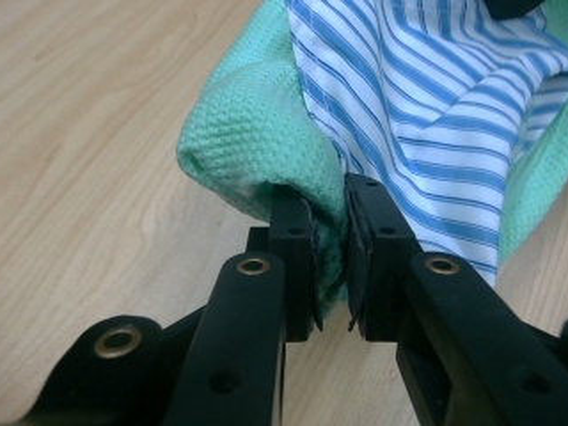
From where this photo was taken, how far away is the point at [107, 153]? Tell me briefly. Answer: 0.208 meters, roughly.
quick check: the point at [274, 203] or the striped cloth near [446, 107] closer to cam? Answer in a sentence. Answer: The nearer one is the point at [274, 203].
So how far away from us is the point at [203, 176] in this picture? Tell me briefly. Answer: Roughly 0.112 meters from the viewpoint.
